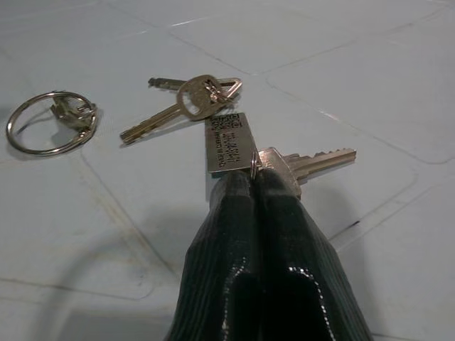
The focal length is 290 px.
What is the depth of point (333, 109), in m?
0.144
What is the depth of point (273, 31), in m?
0.211
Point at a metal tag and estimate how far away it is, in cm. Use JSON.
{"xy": [229, 141], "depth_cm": 15.3}
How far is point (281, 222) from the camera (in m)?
0.065
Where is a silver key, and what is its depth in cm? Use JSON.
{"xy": [204, 90], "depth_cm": 14.5}
